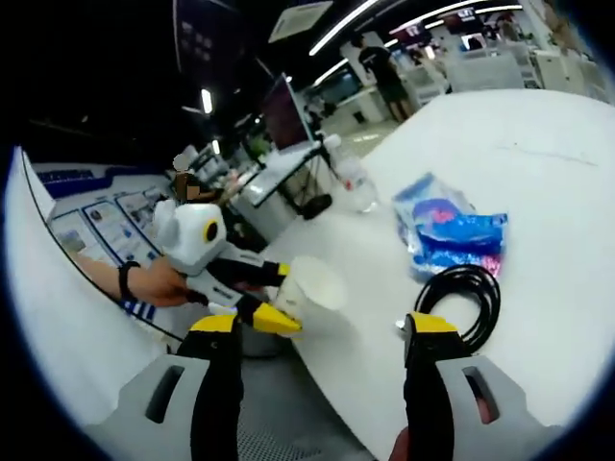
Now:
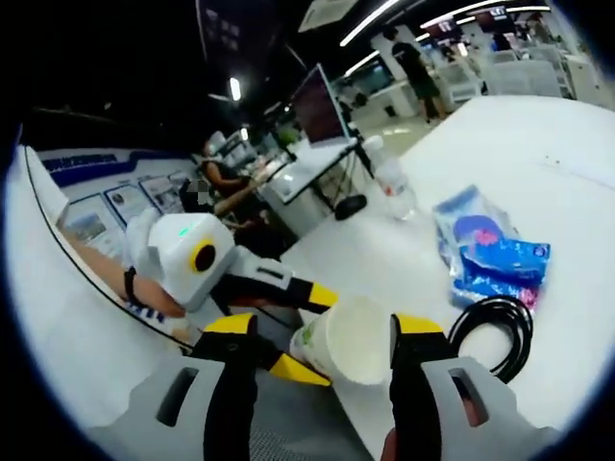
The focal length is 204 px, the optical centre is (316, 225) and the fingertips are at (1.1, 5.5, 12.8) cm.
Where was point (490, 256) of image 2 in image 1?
[447, 231]
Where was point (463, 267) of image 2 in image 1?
[421, 243]
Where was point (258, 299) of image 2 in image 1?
[240, 281]
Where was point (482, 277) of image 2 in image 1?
[441, 250]
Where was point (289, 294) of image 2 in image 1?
[264, 271]
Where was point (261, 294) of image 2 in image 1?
[243, 276]
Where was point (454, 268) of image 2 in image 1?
[411, 245]
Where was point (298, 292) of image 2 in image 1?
[270, 269]
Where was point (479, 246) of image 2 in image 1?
[437, 224]
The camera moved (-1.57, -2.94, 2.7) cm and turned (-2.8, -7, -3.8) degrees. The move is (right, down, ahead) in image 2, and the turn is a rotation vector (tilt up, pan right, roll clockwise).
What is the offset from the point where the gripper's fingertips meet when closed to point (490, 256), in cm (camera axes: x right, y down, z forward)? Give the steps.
Same point in image 1: (447, 231)
Lens distortion: too large to triangulate
Depth by eye: about 18.1 cm
Right of the camera: about 21.3 cm
Down from the camera: about 3.9 cm
Offset = (right, down, depth) - fingertips = (21.3, 3.9, 18.1) - (1.1, 5.5, 12.8) = (20.2, -1.6, 5.3) cm
Between the fingers? no
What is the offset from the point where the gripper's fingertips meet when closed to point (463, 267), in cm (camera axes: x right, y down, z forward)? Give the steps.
Same point in image 1: (421, 243)
Lens distortion: too large to triangulate
Depth by eye: about 20.6 cm
Right of the camera: about 18.6 cm
Down from the camera: about 5.3 cm
Offset = (right, down, depth) - fingertips = (18.6, 5.3, 20.6) - (1.1, 5.5, 12.8) = (17.5, -0.2, 7.8) cm
Between the fingers? no
